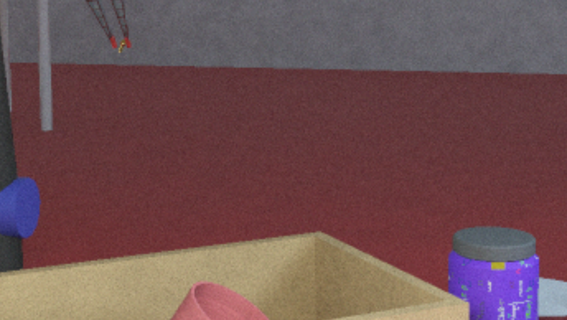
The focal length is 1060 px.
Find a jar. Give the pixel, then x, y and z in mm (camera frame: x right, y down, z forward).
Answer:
[496,307], at (190, 131, 962)

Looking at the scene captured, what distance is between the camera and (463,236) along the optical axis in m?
0.990

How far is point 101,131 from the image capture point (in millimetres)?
2545

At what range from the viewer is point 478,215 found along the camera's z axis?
1690mm

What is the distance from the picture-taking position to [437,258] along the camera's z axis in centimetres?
145.1
